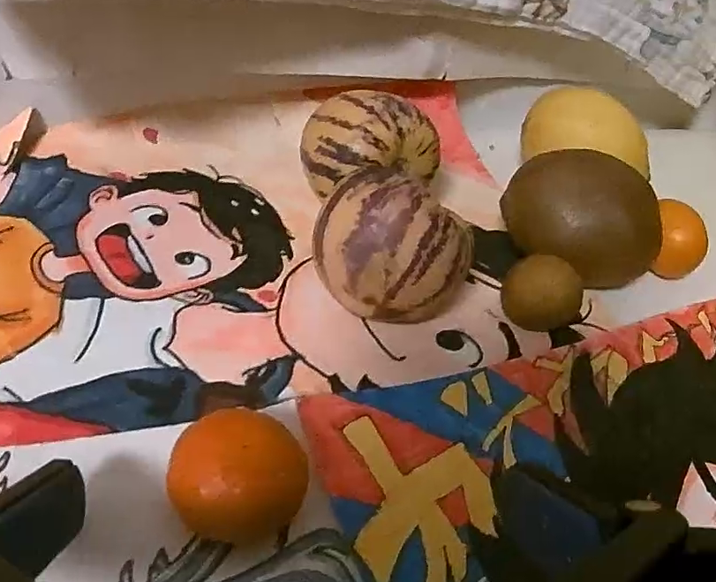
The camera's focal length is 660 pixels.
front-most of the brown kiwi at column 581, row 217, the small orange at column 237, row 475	the small orange
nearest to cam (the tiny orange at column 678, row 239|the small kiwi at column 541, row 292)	the small kiwi
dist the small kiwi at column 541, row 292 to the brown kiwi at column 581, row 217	36 mm
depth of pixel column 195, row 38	235 mm
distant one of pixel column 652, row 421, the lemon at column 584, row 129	the lemon at column 584, row 129
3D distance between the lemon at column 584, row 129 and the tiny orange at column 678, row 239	63 mm
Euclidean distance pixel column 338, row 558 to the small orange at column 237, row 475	35 mm
